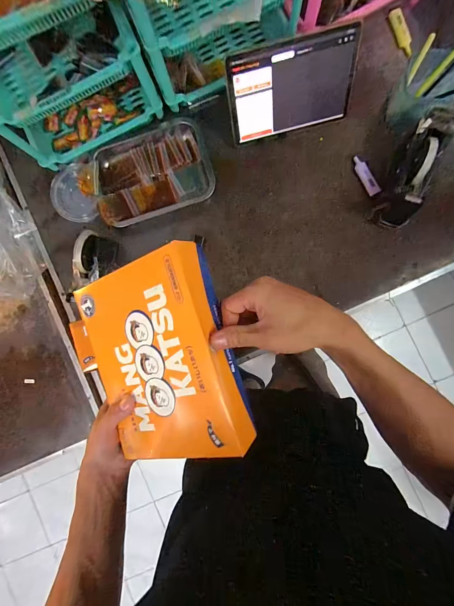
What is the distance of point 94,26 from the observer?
1.659 feet

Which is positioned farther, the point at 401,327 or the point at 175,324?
the point at 401,327

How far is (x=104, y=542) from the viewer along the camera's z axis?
14.17 inches

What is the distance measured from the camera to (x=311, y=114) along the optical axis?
61.2cm

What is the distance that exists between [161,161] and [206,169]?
111 mm

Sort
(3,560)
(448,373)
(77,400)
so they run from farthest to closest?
(3,560), (448,373), (77,400)

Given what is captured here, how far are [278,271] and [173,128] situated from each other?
15.71 inches

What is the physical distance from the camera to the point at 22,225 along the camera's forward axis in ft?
2.04

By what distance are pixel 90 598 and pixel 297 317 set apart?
411mm

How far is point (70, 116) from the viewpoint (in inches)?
26.03

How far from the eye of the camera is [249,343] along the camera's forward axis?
287 millimetres

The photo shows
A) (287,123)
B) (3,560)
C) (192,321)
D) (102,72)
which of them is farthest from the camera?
(3,560)

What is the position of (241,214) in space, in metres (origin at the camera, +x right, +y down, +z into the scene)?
(0.033, -0.203, 0.658)

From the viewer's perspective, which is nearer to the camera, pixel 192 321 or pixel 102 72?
pixel 192 321

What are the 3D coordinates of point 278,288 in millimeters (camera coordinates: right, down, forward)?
(51, -14, 286)

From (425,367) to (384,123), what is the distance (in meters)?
1.15

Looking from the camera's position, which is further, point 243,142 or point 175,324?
point 243,142

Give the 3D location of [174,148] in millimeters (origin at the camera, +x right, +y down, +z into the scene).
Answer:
(-118, -351, 648)

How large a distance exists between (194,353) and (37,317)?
1.942ft

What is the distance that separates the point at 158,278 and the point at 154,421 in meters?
0.16

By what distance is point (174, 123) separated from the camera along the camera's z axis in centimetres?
64.3

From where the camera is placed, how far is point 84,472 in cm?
35.7

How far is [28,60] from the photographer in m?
0.54
